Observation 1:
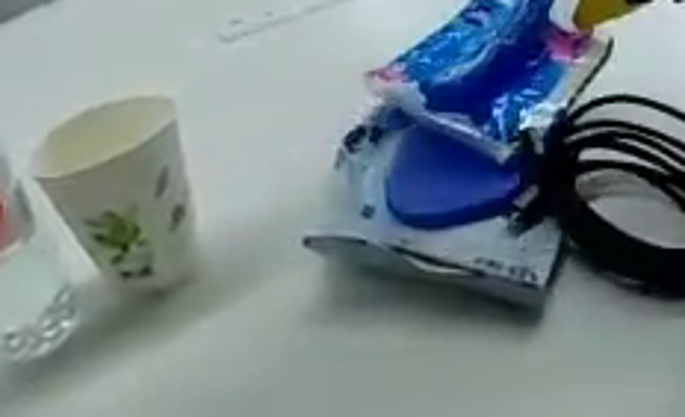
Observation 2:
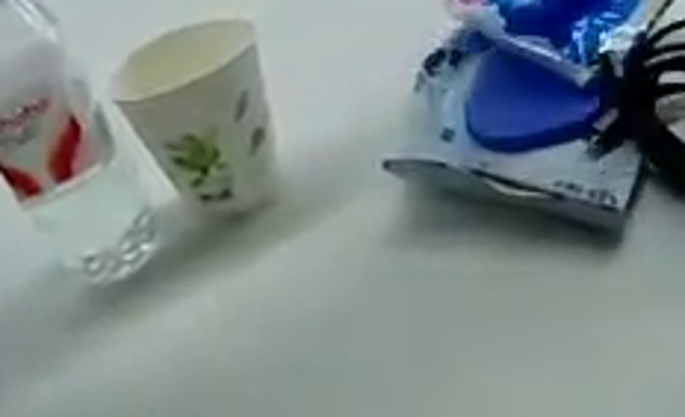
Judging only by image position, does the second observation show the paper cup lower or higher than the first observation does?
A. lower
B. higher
B
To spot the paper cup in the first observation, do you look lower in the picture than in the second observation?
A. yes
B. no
A
